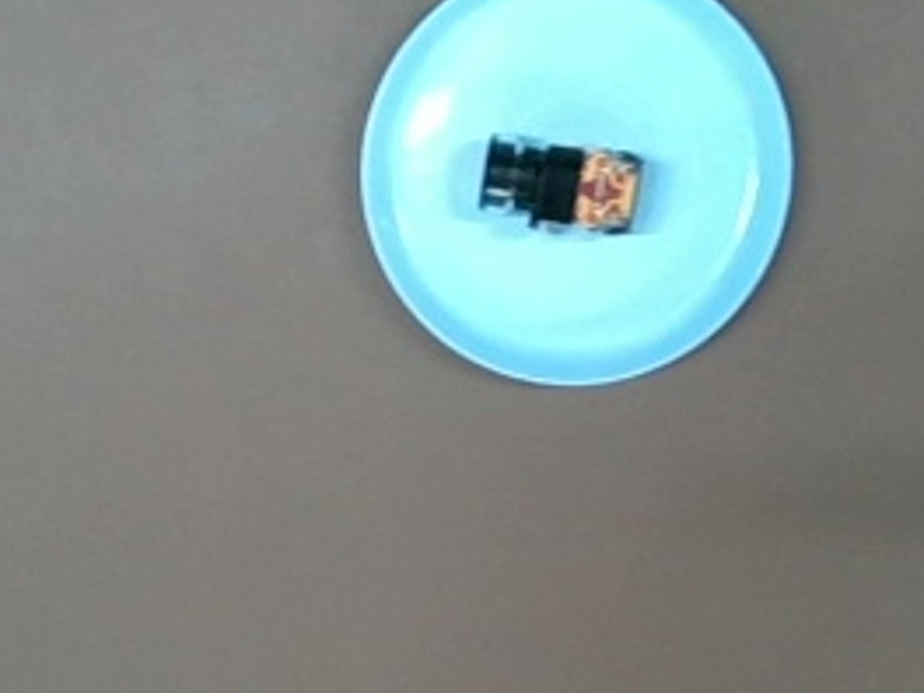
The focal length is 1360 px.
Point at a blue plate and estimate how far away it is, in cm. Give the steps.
Location: (568, 50)
Endpoints: (362, 169), (792, 169)
Size in the image = 792 - 362 = 430 px
Actual size ~ 18.7 cm
Depth = focal length * actual size / size in the image = 1360 * 18.7 / 430 = 59.1 cm
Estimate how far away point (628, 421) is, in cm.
62.8
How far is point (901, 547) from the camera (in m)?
0.624
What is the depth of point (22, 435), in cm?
66.5
